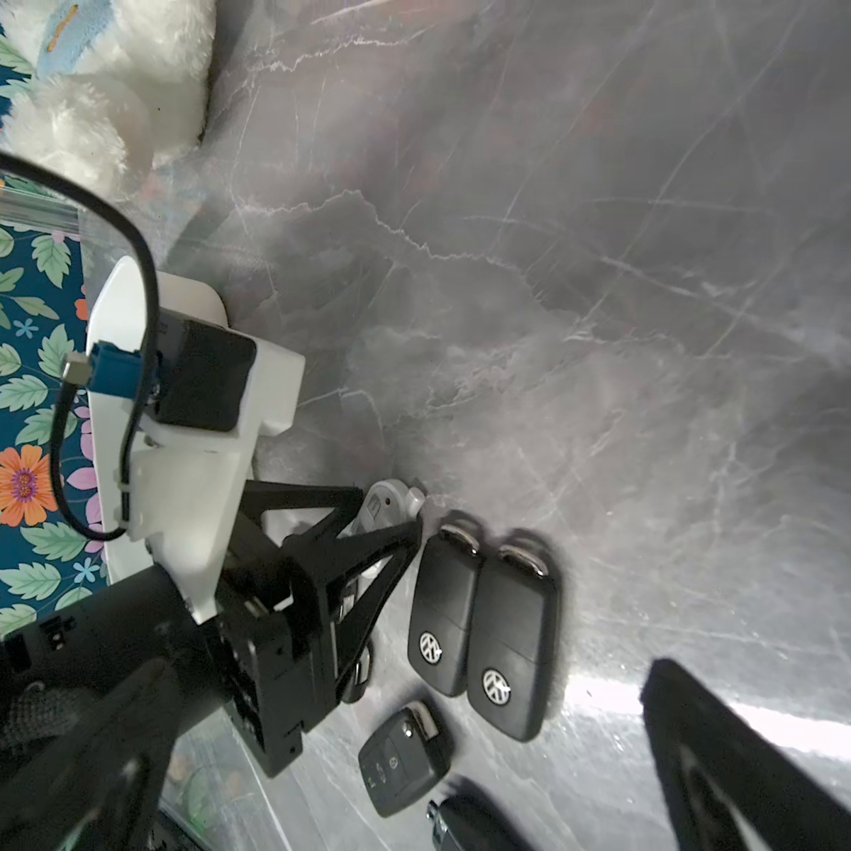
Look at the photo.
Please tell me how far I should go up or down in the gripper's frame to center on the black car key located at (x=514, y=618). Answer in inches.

2.4 inches down

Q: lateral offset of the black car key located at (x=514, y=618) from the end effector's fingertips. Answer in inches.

1.8 inches right

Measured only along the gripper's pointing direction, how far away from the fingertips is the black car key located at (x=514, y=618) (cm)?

approximately 7.1 centimetres

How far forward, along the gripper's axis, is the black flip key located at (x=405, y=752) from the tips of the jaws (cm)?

approximately 7.4 centimetres

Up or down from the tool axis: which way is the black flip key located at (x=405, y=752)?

down

